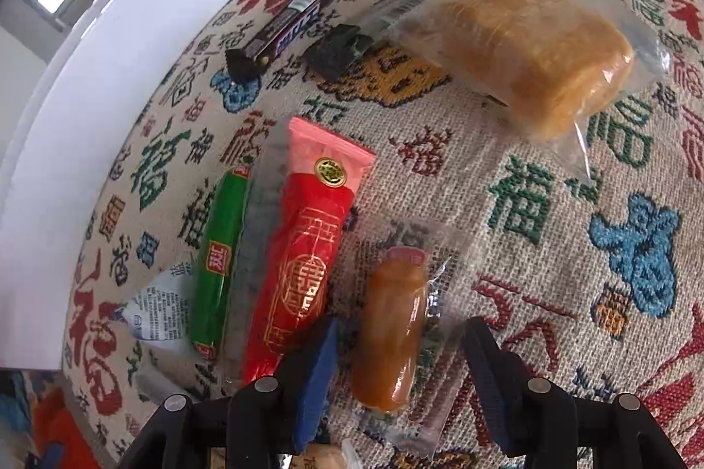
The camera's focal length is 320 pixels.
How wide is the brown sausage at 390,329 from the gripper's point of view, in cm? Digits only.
2.4
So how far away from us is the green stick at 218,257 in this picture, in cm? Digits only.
12.8
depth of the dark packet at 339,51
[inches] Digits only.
6.1
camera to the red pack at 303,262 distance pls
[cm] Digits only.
11.3
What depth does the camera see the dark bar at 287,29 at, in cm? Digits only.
16.6
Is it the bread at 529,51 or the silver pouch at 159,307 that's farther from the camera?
silver pouch
